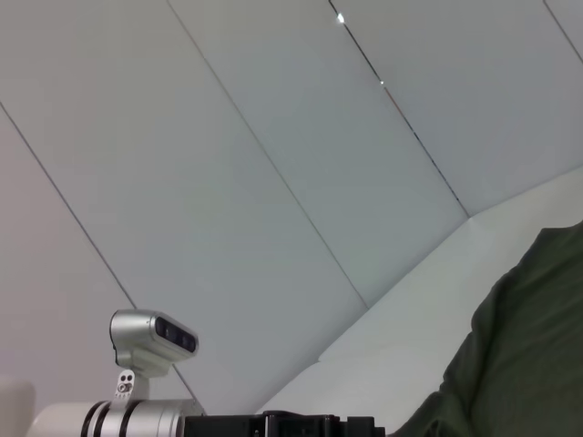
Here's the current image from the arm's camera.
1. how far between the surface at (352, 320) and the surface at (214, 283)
28.7 centimetres
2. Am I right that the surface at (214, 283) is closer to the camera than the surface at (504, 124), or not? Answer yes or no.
yes
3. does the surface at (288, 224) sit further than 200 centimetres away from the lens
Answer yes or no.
no
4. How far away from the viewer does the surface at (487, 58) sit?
110.7 centimetres
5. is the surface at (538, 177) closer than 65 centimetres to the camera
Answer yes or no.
no
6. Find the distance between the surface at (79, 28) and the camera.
100.2 centimetres
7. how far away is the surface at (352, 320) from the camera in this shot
106.7 centimetres
